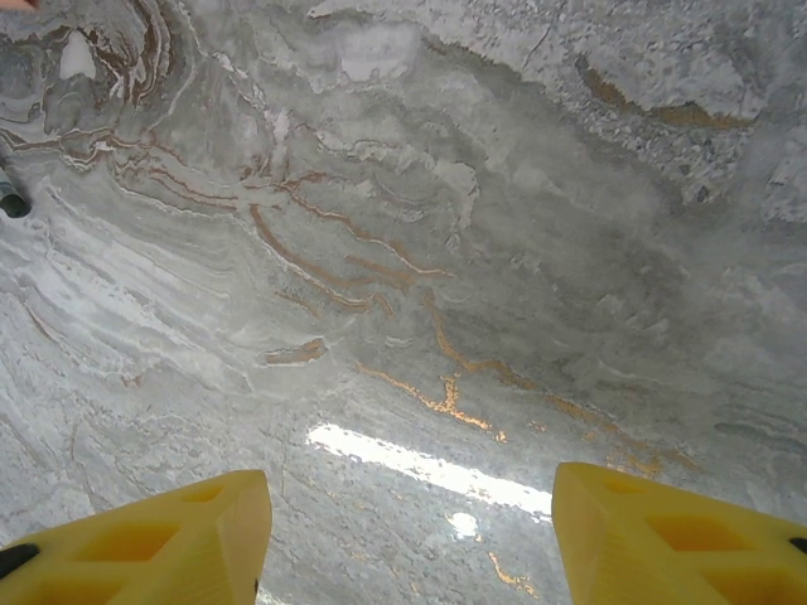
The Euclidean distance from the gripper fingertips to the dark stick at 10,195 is 0.221m.
